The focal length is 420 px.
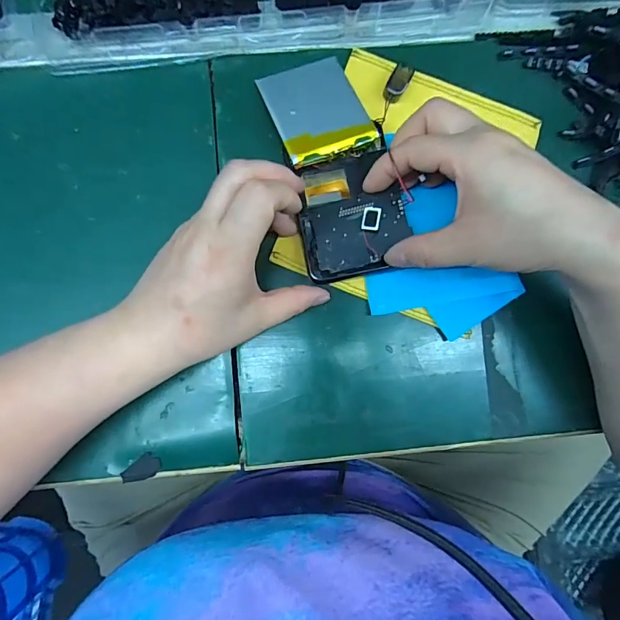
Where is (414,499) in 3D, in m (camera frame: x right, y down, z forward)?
(0.088, 0.160, 0.352)

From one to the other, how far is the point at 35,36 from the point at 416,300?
32.9cm

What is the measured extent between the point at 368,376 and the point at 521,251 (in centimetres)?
12.8

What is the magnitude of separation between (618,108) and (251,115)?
0.871 ft

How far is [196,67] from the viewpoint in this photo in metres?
0.310

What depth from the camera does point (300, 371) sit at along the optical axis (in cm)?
29.4

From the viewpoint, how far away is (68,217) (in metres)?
0.302

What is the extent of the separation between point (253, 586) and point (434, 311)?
20.2 cm

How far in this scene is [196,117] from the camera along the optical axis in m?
0.305

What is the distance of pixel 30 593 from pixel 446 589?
0.440 meters

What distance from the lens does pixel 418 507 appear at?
1.127 ft

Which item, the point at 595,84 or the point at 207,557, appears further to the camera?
the point at 595,84

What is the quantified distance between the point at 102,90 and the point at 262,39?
123 millimetres

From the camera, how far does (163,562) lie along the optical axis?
0.240 metres

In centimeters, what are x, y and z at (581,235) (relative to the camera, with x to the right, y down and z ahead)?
(13.8, -3.8, 21.1)

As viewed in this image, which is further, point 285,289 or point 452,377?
point 452,377

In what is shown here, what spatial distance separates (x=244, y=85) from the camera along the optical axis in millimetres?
311

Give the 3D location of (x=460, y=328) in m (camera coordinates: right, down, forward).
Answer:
(0.107, 0.013, 0.296)

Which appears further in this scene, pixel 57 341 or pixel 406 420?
pixel 406 420

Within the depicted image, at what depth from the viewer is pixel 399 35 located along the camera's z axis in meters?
0.317

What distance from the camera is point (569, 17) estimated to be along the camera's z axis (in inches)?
12.64
